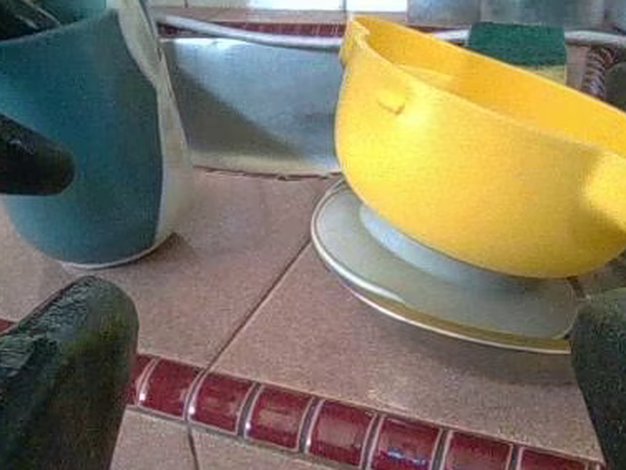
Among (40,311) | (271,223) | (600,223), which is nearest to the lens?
(40,311)

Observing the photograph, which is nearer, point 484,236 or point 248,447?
point 484,236

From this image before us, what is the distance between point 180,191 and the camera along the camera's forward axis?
27.0 centimetres

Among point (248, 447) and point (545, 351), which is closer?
point (545, 351)

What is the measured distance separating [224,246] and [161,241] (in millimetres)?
30

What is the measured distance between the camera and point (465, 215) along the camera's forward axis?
18.8 centimetres

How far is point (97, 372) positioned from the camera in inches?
3.15

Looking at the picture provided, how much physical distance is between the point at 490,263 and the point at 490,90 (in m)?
0.104

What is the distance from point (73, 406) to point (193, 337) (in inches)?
6.80

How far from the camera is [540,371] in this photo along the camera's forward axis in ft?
0.703

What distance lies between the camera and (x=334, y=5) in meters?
0.730

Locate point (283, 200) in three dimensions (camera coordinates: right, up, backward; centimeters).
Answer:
(-1.5, 1.7, -33.1)

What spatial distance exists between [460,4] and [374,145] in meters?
0.475

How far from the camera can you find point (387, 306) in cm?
20.4

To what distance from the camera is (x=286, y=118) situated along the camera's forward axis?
27.90 inches

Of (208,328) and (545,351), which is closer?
(545,351)

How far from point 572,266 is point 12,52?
18.4 cm

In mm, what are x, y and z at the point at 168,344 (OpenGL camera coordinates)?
(-53, -40, -240)

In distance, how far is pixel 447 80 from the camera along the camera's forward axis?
10.61 inches

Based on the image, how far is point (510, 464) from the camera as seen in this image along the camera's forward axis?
0.186m

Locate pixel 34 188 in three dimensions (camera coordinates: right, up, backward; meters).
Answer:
(-0.084, 0.014, -0.200)

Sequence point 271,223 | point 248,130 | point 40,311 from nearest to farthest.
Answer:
point 40,311
point 271,223
point 248,130

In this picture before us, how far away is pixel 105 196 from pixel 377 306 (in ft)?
0.371
